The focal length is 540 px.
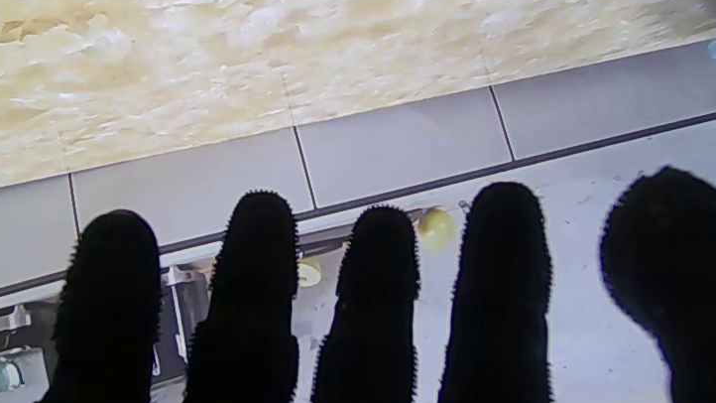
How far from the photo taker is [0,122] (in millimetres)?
372

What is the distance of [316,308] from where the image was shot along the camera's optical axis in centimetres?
55.1

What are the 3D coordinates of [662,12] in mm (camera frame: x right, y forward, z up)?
(291, 532, 180)

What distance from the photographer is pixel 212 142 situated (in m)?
0.552

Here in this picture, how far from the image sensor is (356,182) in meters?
0.584

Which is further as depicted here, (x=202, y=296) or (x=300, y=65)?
(x=202, y=296)

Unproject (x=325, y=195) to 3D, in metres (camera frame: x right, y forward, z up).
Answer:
(-0.035, 0.572, 0.007)

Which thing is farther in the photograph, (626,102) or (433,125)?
(626,102)

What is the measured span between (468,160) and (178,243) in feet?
1.079

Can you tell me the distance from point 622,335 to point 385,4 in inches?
19.12

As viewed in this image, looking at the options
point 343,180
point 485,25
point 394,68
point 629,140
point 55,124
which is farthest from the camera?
point 629,140

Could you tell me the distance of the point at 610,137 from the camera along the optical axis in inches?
26.11

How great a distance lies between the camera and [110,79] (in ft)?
1.178

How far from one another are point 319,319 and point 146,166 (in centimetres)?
23.5

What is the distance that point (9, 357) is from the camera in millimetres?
470

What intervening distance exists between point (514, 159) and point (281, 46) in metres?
0.351

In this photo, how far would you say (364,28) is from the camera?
1.289 ft

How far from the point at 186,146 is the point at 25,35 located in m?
0.263

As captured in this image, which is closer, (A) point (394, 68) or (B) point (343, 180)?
(A) point (394, 68)

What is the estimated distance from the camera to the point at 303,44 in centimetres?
38.8

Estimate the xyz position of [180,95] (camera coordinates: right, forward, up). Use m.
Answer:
(-0.137, 0.417, 0.082)

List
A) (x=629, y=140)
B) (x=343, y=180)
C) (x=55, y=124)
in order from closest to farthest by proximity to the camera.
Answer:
(x=55, y=124) → (x=343, y=180) → (x=629, y=140)

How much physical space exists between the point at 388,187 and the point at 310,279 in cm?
13.0
